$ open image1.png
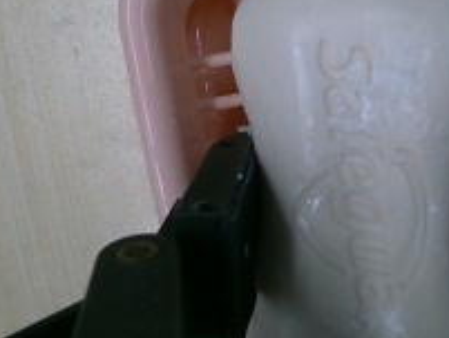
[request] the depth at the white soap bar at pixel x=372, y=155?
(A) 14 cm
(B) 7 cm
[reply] B
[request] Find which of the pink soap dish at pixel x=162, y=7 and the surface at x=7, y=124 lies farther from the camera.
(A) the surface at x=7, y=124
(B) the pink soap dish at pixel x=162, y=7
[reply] A
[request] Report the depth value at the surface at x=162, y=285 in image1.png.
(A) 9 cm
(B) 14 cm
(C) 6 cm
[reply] C
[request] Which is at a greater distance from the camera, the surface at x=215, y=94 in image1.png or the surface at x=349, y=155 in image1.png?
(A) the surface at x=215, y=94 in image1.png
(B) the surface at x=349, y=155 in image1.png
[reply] A
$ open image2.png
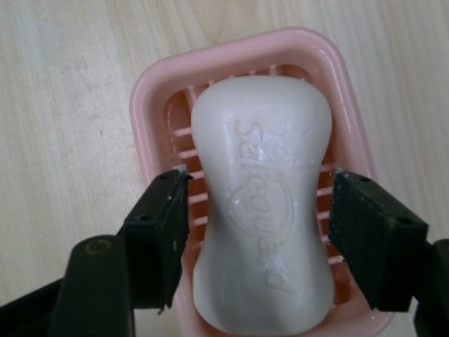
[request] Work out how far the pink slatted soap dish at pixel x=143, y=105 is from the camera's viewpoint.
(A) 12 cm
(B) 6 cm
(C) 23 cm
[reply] A
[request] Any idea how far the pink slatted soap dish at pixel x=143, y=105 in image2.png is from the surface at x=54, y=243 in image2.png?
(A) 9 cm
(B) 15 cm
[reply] A
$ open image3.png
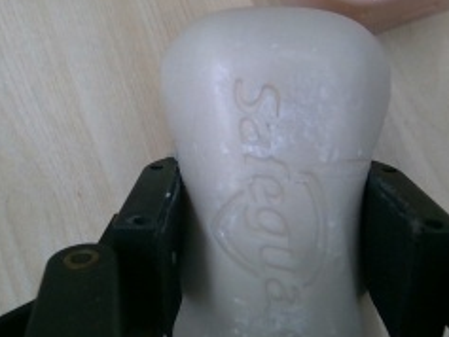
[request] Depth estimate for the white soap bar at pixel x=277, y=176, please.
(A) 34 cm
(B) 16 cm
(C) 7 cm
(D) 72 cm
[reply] C
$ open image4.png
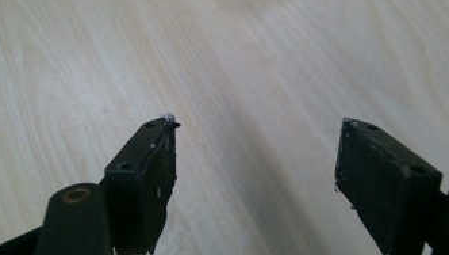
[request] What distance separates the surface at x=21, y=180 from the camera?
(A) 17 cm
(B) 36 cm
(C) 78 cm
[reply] A
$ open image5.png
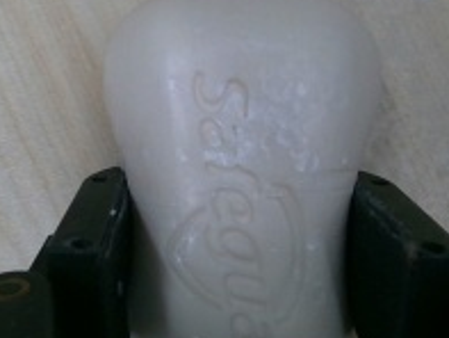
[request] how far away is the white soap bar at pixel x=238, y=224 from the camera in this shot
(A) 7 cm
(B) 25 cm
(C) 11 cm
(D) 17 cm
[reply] A
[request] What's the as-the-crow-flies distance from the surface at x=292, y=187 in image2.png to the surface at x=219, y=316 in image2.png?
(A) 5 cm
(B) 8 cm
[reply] A
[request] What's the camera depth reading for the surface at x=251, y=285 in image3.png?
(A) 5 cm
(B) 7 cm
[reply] B
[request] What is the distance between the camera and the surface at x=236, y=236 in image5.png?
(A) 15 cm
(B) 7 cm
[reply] B
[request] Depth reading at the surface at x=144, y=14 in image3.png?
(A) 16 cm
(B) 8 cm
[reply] A
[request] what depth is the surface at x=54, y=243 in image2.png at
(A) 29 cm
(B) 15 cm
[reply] B
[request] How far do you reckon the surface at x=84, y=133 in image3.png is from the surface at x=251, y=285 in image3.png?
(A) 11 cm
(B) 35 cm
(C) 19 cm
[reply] A
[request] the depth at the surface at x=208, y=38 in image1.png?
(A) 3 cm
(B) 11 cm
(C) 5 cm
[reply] B
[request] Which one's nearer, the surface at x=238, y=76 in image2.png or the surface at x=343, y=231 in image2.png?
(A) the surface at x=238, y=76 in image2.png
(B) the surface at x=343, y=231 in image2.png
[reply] B
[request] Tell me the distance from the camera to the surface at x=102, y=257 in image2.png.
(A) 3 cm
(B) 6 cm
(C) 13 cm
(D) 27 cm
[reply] B
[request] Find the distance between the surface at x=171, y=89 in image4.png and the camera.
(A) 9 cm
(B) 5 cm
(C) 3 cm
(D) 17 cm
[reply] D
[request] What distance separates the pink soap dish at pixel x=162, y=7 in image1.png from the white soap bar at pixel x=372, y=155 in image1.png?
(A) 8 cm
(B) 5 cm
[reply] B
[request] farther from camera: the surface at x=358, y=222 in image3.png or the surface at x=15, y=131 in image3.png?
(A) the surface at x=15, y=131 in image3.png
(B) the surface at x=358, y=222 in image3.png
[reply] A
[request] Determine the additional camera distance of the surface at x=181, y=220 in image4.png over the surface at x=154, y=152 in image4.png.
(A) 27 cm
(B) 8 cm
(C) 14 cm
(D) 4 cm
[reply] B
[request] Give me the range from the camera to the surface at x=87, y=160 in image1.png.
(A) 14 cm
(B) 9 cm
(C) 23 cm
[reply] A
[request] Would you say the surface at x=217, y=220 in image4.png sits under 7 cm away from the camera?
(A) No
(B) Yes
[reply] A
